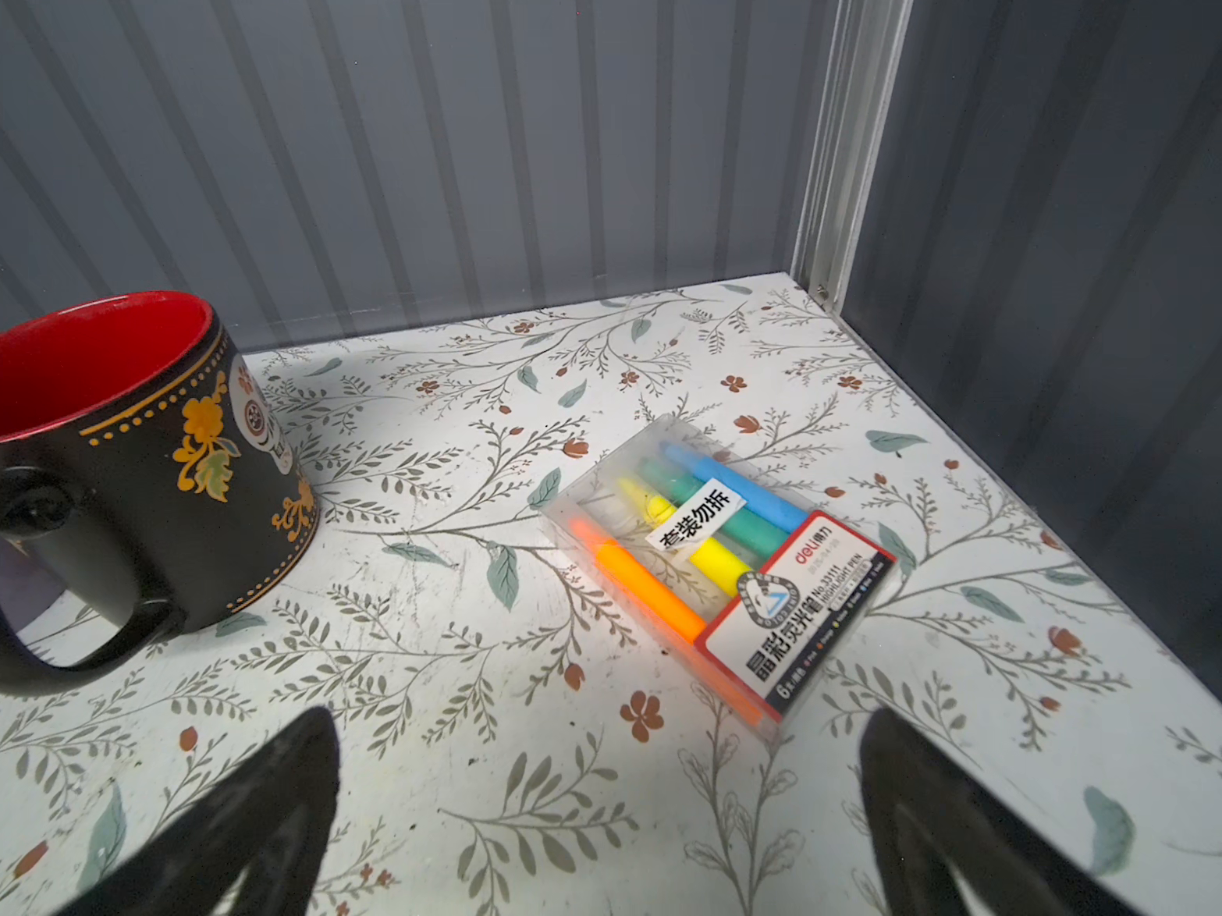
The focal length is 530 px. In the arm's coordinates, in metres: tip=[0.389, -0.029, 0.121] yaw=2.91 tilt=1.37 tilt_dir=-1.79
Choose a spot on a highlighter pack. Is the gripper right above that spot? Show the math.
Highlighter pack: at (744, 576)
Going straight down, the gripper lands at: (612, 907)
Error right in the image ≈ 0.059 m
Error up in the image ≈ 0.098 m
Image right, in the arm's axes = (cos(yaw), sin(yaw)) = (cos(2.91), sin(2.91)) = (-0.973, 0.230)
Image up, in the arm's axes = (-sin(yaw), cos(yaw)) = (-0.230, -0.973)
Move = error right × image right + error up × image up = 0.059 × (-0.973, 0.230) + 0.098 × (-0.230, -0.973) = (-0.080, -0.082) m
Target = tip + move = (0.389, -0.029) + (-0.080, -0.082) = (0.309, -0.111) m
Distance to move = √((-0.080)² + (-0.082)²) = 0.115 m
Lined up (within 0.02 m)? 0.115 ≥ 0.02, so no
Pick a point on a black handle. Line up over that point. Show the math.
Black handle: at (26, 504)
Going straight down, the gripper lands at: (612, 907)
Error right in the image ≈ -0.190 m
Error up in the image ≈ 0.084 m
Image right, in the arm's axes = (cos(yaw), sin(yaw)) = (cos(2.91), sin(2.91)) = (-0.973, 0.230)
Image up, in the arm's axes = (-sin(yaw), cos(yaw)) = (-0.230, -0.973)
Move = error right × image right + error up × image up = -0.190 × (-0.973, 0.230) + 0.084 × (-0.230, -0.973) = (0.166, -0.125) m
Target = tip + move = (0.389, -0.029) + (0.166, -0.125) = (0.555, -0.154) m
Distance to move = √(0.166² + (-0.125)²) = 0.208 m
Lined up before the move (within 0.02 m)? 0.208 ≥ 0.02, so no
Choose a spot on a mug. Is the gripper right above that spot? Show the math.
Mug: at (99, 430)
Going straight down, the gripper lands at: (612, 907)
Error right in the image ≈ -0.175 m
Error up in the image ≈ 0.106 m
Image right, in the arm's axes = (cos(yaw), sin(yaw)) = (cos(2.91), sin(2.91)) = (-0.973, 0.230)
Image up, in the arm's axes = (-sin(yaw), cos(yaw)) = (-0.230, -0.973)
Move = error right × image right + error up × image up = -0.175 × (-0.973, 0.230) + 0.106 × (-0.230, -0.973) = (0.146, -0.143) m
Target = tip + move = (0.389, -0.029) + (0.146, -0.143) = (0.535, -0.172) m
Distance to move = √(0.146² + (-0.143)²) = 0.204 m
Lined up (within 0.02 m)? 0.204 ≥ 0.02, so no
